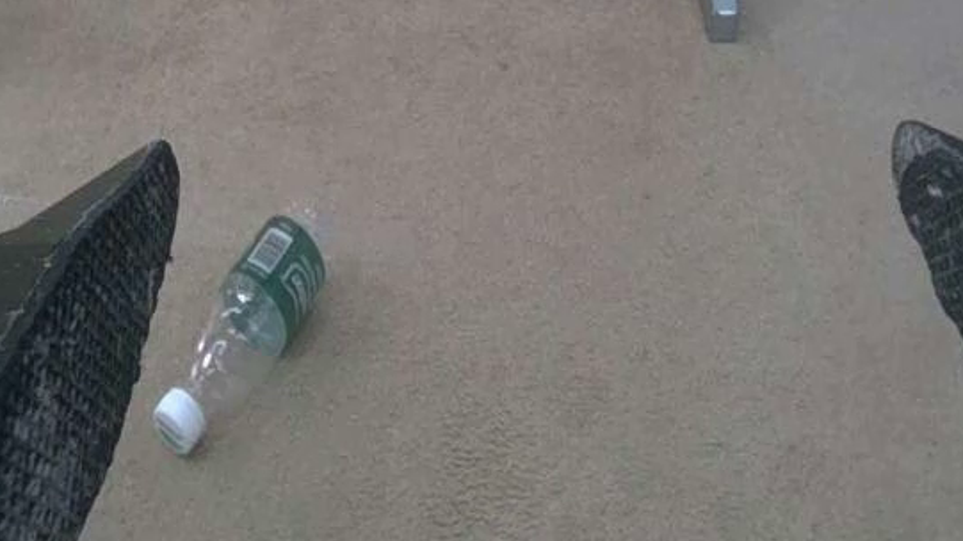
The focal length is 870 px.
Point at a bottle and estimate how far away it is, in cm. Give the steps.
Location: (253, 328)
Edges: (209, 320), (276, 358)
Size in the image = sqrt((276 - 209)**2 + (358 - 320)**2) = 77 px
True size ~ 5.3 cm
Distance from the camera = focal length * true size / size in the image = 870 * 5.3 / 77 = 59.9 cm
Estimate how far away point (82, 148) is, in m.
0.839
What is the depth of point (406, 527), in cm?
52.8
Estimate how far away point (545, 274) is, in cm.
69.0
